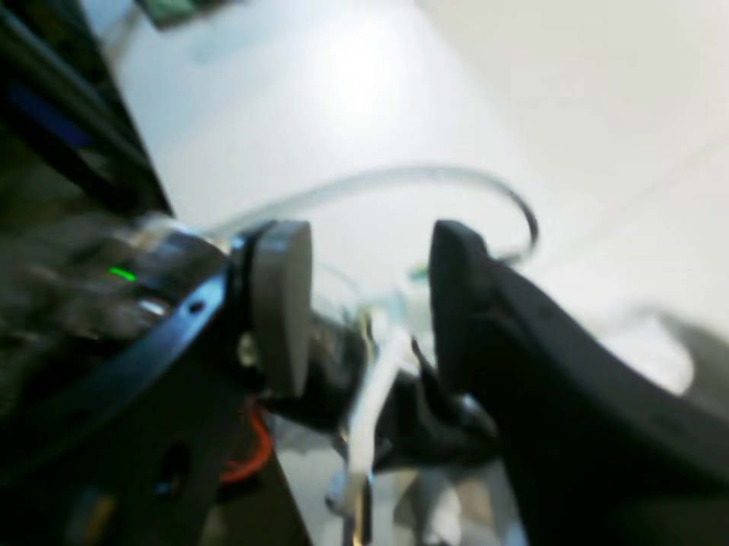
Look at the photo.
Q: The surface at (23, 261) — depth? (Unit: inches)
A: 64in
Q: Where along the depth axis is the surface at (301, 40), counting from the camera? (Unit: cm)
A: 47cm
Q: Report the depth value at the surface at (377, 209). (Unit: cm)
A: 36cm
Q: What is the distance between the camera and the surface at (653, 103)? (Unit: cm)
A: 33cm
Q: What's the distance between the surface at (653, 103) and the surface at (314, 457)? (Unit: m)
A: 0.38m
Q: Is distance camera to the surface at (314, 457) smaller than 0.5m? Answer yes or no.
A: Yes
